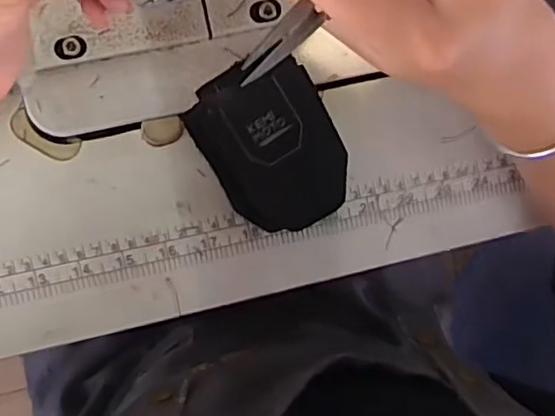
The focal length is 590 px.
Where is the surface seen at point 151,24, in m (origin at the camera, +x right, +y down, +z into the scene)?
(-0.071, -0.104, 0.333)

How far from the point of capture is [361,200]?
37.0 centimetres

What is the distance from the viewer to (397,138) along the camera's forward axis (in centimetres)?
37.6

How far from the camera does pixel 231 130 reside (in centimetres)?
33.2

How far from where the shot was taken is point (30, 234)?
34.4cm

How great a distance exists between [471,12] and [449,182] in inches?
8.74

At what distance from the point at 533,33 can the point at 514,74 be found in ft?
0.05

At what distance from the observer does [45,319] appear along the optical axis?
0.34 meters

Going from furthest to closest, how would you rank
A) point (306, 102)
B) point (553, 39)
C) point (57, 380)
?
point (57, 380)
point (306, 102)
point (553, 39)

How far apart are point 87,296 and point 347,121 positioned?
0.19 meters

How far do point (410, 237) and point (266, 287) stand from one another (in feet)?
0.32

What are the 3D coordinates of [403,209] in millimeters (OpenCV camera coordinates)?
(80, 1, 374)

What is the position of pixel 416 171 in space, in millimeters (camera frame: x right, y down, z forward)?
(89, -23, 378)

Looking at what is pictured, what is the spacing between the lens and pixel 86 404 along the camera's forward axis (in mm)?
490

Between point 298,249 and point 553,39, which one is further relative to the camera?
point 298,249

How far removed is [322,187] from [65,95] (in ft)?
0.52

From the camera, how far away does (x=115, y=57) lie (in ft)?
1.12

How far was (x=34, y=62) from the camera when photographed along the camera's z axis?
33.1cm

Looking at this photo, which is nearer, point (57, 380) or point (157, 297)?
point (157, 297)

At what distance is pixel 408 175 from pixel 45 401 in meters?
0.36

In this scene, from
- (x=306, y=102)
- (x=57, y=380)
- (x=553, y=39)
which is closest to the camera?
(x=553, y=39)

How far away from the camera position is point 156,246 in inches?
13.93
